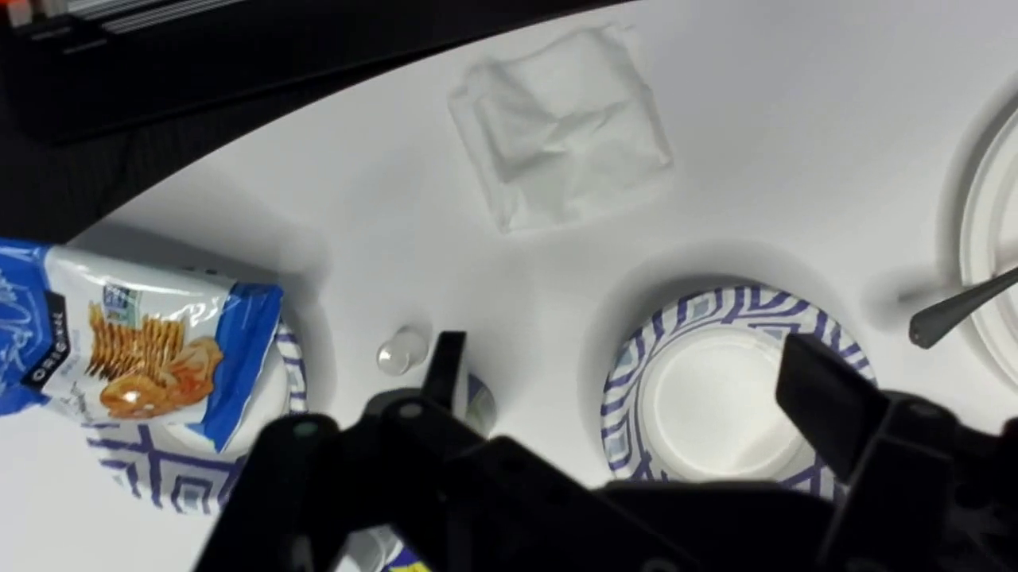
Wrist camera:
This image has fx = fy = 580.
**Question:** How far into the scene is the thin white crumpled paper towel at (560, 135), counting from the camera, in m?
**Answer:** The thin white crumpled paper towel at (560, 135) sits about 0.355 m away.

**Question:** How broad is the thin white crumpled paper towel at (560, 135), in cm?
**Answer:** Close to 11.6 cm.

